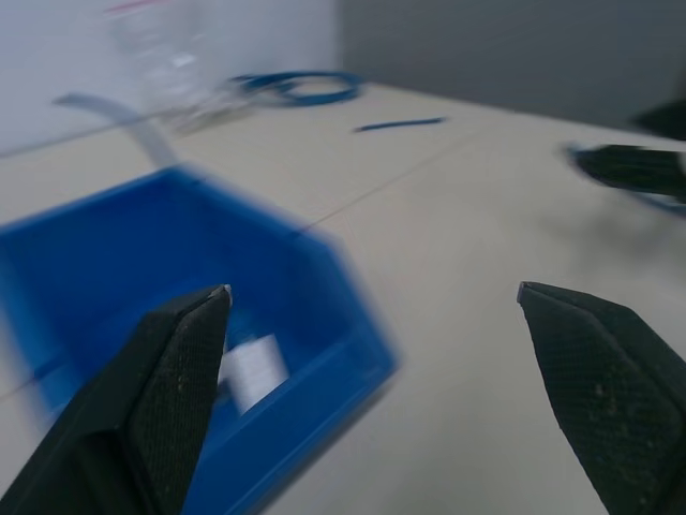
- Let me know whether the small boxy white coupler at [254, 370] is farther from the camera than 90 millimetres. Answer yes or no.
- Yes.
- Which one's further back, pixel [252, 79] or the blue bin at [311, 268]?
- Pixel [252, 79].
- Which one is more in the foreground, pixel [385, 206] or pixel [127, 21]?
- Pixel [385, 206].
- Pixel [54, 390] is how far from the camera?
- 143 millimetres.
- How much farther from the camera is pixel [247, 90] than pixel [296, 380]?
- 541 millimetres.
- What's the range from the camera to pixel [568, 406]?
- 79 millimetres.
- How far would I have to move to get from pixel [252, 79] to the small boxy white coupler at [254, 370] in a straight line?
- 640 millimetres.
